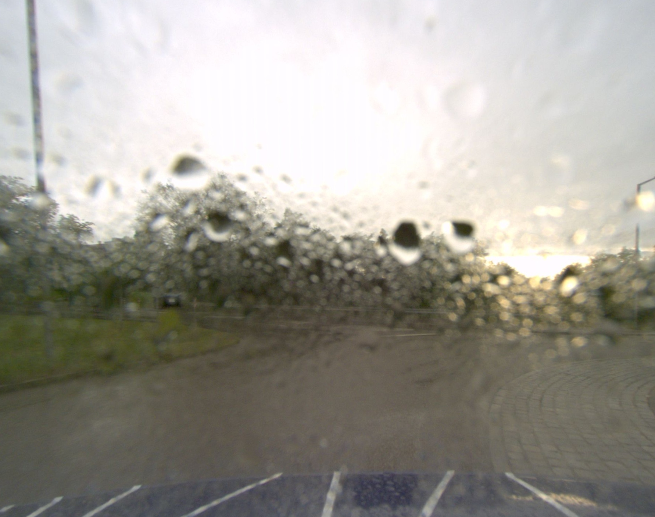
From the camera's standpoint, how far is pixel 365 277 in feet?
95.4

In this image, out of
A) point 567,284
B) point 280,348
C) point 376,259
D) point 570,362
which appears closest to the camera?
point 570,362

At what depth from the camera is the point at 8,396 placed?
5.59 m

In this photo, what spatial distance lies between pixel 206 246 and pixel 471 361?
32.2m

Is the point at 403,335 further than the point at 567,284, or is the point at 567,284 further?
the point at 567,284

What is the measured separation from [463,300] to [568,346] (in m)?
12.4

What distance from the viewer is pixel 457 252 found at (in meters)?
26.6

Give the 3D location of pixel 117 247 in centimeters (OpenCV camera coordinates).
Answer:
(-4826, -225, 7959)

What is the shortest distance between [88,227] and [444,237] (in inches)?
1722

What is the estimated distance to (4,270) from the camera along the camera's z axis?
39601 millimetres

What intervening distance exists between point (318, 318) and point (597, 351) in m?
18.6

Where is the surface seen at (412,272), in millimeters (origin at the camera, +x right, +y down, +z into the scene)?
(8173, 1404, 31804)

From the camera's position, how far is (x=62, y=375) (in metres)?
6.53

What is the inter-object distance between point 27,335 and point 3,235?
3939 cm

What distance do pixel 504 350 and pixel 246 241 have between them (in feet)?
96.4

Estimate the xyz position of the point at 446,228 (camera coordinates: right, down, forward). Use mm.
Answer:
(10774, -2632, 30490)

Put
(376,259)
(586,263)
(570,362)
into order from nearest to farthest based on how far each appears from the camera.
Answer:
(570,362) → (376,259) → (586,263)

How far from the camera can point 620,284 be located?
27.2 metres

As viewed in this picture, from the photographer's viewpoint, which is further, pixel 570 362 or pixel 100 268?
pixel 100 268

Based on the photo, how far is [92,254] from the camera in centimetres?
4185

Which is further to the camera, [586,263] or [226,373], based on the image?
[586,263]

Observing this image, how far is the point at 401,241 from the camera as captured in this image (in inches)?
1114

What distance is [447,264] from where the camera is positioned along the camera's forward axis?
26.3 meters
